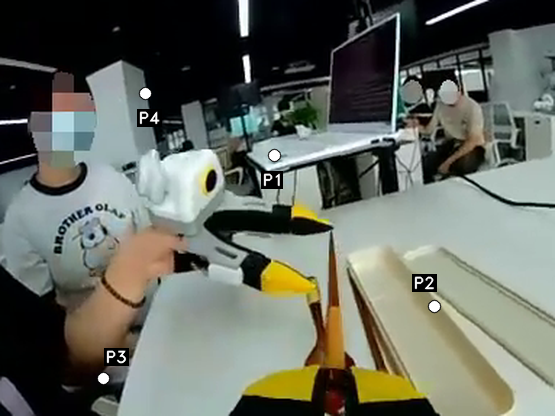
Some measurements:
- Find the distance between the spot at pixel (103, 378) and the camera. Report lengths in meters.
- 0.330 m
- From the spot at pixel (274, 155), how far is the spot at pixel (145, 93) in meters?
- 5.289 m
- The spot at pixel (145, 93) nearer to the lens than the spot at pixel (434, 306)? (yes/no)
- No
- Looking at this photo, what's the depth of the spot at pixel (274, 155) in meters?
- 0.598 m
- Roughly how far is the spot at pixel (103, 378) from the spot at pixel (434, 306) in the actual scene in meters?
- 0.427 m
